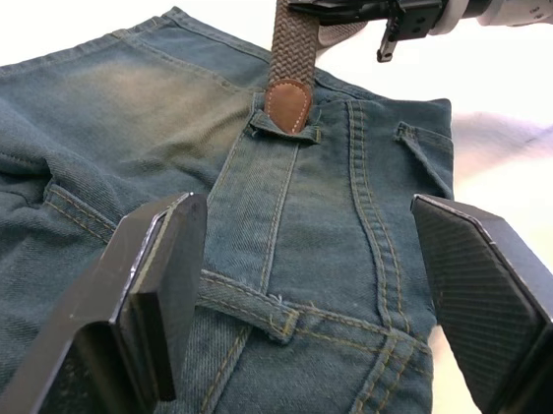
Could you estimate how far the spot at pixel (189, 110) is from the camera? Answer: ~11.5 in
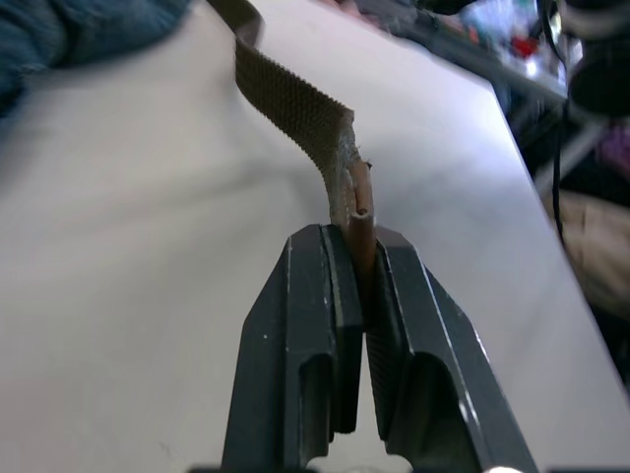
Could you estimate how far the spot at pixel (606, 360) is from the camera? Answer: ~7.8 in
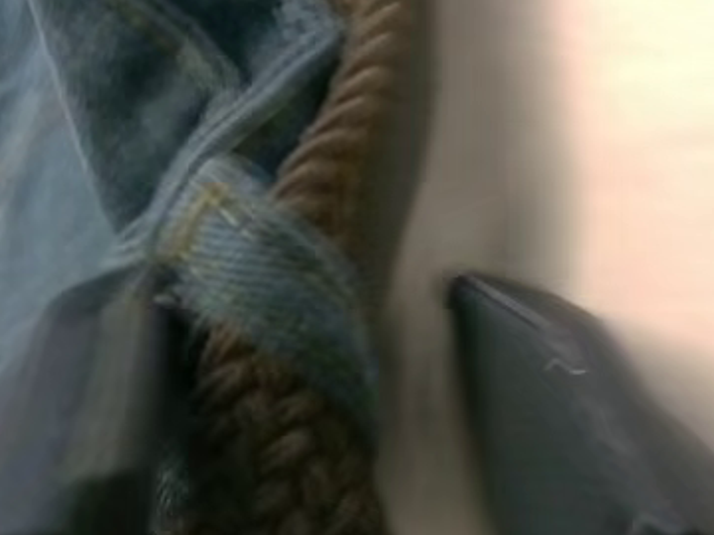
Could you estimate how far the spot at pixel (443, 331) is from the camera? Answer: ~3.7 in
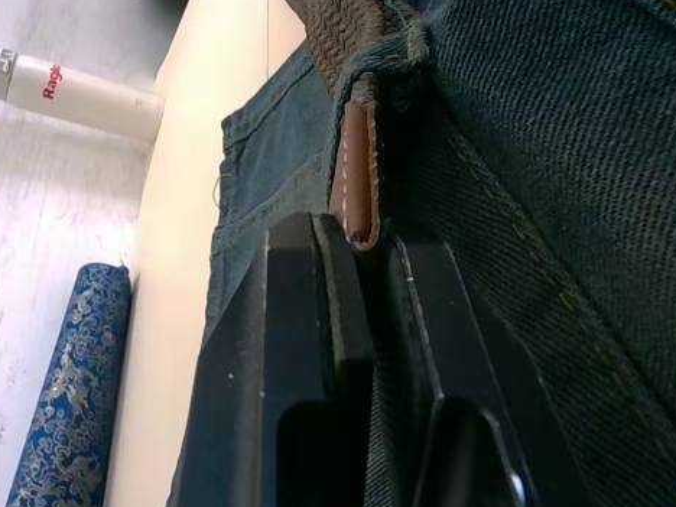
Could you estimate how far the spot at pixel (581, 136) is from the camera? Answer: ~3.3 in
